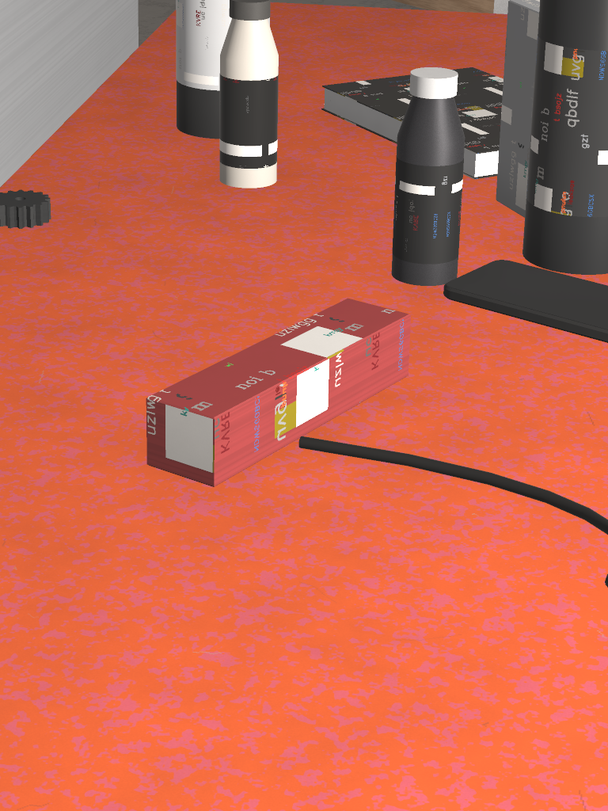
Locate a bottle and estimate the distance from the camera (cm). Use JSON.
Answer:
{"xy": [248, 98], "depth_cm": 141.7}

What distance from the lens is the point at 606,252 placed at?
1279 mm

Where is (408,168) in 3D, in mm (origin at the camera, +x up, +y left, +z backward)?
(151, -66, -1230)

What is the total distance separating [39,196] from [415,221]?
0.288 m

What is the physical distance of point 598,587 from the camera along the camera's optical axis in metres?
0.887

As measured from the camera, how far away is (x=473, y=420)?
105.9 cm

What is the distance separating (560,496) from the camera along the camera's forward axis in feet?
3.146

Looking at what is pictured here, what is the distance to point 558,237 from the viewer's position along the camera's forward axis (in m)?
1.278

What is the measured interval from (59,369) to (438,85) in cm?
30.4

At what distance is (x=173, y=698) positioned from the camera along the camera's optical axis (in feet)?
2.600

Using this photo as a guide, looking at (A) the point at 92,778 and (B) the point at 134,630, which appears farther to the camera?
(B) the point at 134,630

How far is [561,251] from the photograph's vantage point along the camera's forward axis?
1280 millimetres

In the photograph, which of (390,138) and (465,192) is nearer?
(465,192)

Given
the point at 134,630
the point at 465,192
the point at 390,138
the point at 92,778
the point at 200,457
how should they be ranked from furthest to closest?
the point at 390,138
the point at 465,192
the point at 200,457
the point at 134,630
the point at 92,778

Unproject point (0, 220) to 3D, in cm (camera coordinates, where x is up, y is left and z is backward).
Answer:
(12.9, 21.2, -134.7)

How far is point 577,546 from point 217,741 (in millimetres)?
239

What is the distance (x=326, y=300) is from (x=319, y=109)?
47.0cm

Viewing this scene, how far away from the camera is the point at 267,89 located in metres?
1.420
